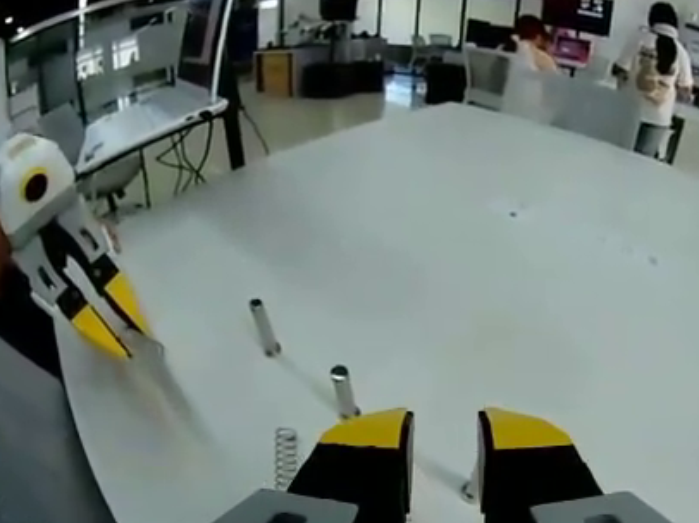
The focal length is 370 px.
If I'm looking through this camera, how far away is the surface at 558,231? I need it in m. Answer: About 0.44 metres
For this image, determine the depth of the surface at 278,64. I need it in m. Answer: About 4.86 metres
From this vantage point, how far off is the surface at 279,45? I need it in m. Answer: About 5.19 metres
Camera-wise, the surface at 283,4 or the surface at 417,166, which is closer? Answer: The surface at 417,166
If you measured from the camera, how much farther would the surface at 679,133 be than the surface at 415,253? I need it in m. Answer: About 1.40 metres
So how far is the surface at 558,231 from the surface at 278,64? I need it in m. Answer: About 5.47 metres
How far do you reckon the surface at 679,133 is from the surface at 279,45? I need it in m. Answer: About 5.64 metres
